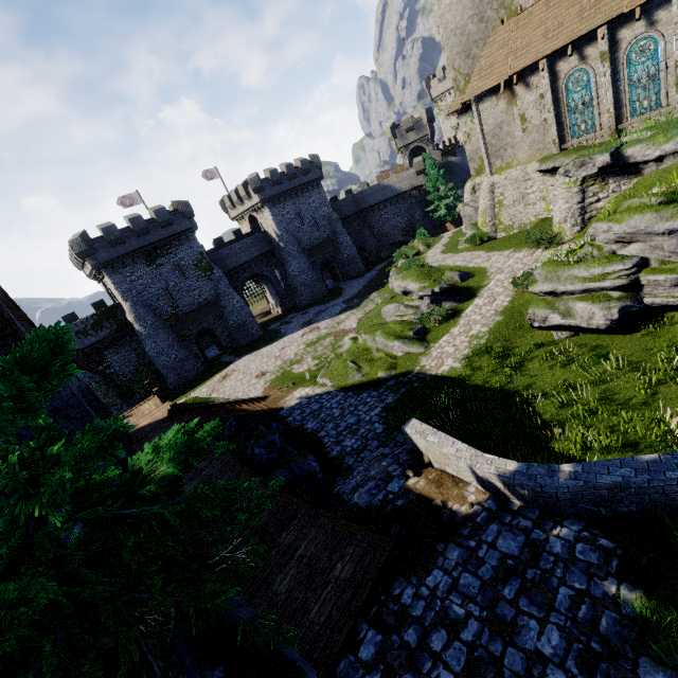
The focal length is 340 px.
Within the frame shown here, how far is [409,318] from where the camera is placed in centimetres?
2036

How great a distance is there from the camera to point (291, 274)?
46.1 meters

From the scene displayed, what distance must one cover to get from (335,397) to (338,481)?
5.65 meters

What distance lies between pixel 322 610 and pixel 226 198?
49945 millimetres

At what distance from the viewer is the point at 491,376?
13.4 meters

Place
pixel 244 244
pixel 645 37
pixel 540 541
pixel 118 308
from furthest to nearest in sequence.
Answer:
pixel 244 244 > pixel 118 308 > pixel 645 37 > pixel 540 541

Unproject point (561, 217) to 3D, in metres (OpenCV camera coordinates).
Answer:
(13.10, -7.13, 19.92)

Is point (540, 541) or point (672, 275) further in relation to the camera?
point (672, 275)

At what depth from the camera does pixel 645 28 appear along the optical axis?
1788cm

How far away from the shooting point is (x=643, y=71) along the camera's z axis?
1875 cm

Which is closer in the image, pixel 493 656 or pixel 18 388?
pixel 18 388

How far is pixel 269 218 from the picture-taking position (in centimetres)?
4397

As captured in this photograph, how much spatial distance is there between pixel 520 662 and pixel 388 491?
12.4 feet

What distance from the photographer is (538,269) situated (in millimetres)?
14648

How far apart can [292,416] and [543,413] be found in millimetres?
10835

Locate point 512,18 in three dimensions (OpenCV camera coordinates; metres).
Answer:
(11.42, -21.12, 22.34)

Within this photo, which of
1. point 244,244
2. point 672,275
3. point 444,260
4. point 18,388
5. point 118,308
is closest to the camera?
point 18,388

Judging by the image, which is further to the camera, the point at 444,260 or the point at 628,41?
the point at 444,260

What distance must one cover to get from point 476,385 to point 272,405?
10834mm

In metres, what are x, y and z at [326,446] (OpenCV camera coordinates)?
(-0.49, 4.36, 13.76)

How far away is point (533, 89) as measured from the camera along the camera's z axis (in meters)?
22.3

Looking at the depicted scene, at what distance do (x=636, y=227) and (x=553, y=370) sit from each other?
5.65 metres

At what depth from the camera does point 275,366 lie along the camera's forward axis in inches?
1169
